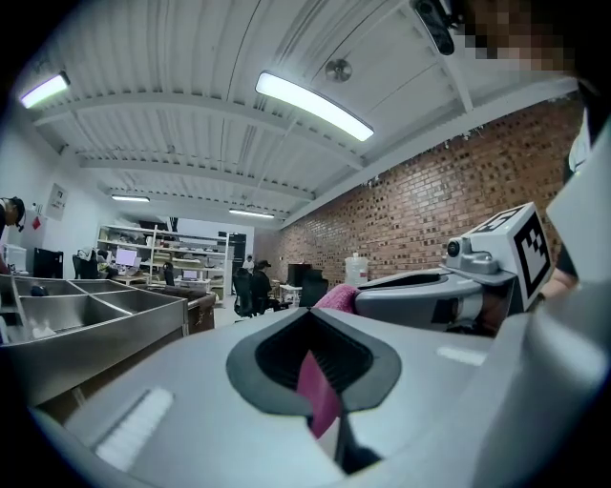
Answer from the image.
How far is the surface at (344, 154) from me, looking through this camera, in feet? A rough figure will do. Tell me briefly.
Roughly 8 feet.
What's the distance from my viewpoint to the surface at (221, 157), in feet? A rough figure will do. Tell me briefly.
Roughly 8 feet.
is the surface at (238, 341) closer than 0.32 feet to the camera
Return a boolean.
true
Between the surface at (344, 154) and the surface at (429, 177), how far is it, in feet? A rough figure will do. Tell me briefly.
About 5 feet.
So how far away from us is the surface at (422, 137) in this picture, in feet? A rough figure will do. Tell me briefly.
Depth: 6 feet.
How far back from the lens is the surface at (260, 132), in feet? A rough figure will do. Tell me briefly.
Maybe 7 feet.
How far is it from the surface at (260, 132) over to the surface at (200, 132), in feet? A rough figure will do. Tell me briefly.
About 3 feet apart.
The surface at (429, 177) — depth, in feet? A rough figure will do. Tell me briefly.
Roughly 6 feet.
